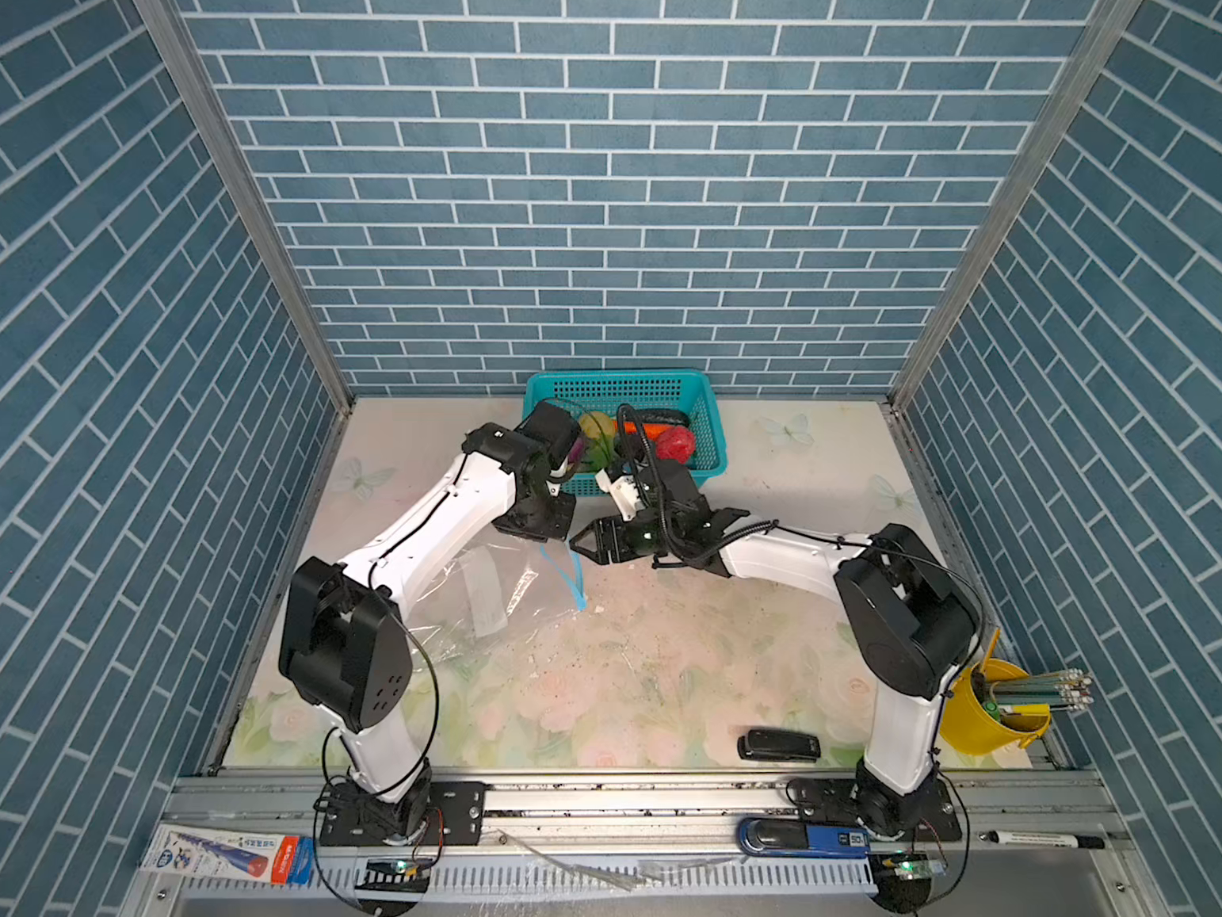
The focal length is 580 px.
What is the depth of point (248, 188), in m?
0.89
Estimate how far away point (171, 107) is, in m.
0.78
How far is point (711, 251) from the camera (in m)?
1.01
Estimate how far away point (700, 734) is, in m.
0.82
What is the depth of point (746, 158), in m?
0.89
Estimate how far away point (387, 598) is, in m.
0.46
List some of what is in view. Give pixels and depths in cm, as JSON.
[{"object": "bundle of pencils", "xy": [1061, 689], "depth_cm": 69.4}, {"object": "black stapler", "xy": [785, 743], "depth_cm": 78.4}]
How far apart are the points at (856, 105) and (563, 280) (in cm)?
52.1
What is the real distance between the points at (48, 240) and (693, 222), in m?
0.83
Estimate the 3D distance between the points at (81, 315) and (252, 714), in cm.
56.6
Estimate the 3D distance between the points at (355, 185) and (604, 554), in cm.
69.4
